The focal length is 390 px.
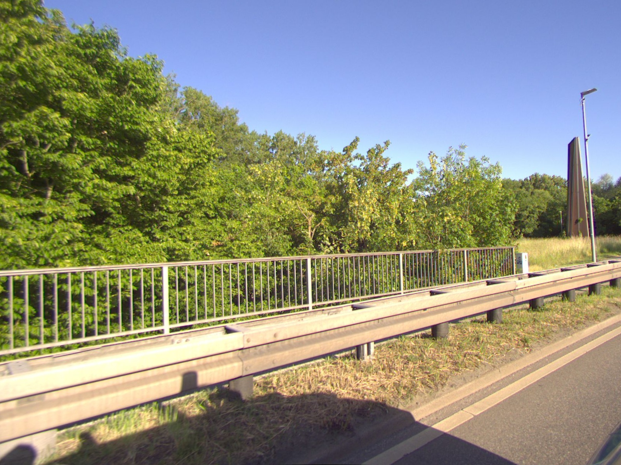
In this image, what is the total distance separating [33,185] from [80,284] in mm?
3637

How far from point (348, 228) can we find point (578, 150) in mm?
42912

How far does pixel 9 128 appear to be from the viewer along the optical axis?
5.68 metres

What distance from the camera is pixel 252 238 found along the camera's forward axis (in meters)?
13.4

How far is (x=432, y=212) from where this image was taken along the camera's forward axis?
1027 cm

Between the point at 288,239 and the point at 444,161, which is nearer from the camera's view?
the point at 444,161

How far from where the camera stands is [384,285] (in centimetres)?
851

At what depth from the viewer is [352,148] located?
15.5 meters

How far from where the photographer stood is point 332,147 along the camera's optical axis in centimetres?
1552

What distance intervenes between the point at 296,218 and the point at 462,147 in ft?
21.8

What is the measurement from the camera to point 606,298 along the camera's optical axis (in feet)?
22.7

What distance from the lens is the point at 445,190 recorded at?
9943 mm

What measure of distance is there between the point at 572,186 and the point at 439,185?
143ft

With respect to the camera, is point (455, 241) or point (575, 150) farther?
point (575, 150)

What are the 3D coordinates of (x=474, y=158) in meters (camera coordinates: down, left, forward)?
(-2.03, -4.70, 10.80)

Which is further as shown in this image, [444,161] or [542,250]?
[542,250]

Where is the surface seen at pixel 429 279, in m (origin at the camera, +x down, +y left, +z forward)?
(1.15, -3.02, 9.69)

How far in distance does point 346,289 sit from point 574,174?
150ft

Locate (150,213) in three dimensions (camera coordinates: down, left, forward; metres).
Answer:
(-0.50, 4.26, 10.43)

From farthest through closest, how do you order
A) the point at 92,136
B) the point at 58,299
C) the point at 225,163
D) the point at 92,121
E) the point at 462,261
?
the point at 225,163, the point at 462,261, the point at 92,136, the point at 92,121, the point at 58,299

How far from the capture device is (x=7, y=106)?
6028 mm

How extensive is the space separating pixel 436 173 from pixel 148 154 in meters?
7.02

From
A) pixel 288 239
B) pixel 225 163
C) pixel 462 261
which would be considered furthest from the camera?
pixel 225 163
